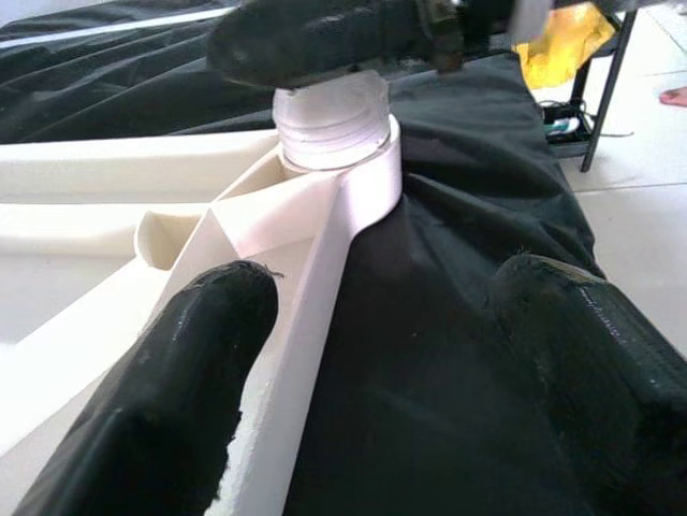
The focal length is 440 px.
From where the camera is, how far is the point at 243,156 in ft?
0.76

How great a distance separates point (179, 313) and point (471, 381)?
0.378ft

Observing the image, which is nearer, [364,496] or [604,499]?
[604,499]

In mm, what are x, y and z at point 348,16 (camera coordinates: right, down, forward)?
(-1, -72, 128)

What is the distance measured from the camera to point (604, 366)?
0.06 metres

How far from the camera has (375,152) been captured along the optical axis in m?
0.19

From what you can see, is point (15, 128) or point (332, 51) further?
point (15, 128)

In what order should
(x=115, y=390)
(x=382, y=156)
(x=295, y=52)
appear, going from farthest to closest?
(x=382, y=156) > (x=295, y=52) > (x=115, y=390)

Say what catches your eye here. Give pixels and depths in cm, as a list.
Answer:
- thin metal stand [609, 88]: 82.9 cm

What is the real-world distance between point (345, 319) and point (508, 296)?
9.9 cm

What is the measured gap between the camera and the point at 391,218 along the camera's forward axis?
21.9cm

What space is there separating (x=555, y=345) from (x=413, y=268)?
0.396ft

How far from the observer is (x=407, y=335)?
0.568 ft

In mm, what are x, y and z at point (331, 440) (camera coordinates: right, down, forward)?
(-7, 65, 154)

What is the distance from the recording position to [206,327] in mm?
68

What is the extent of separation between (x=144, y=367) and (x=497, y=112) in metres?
0.24

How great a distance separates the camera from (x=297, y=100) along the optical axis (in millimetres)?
171

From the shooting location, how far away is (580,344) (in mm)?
69
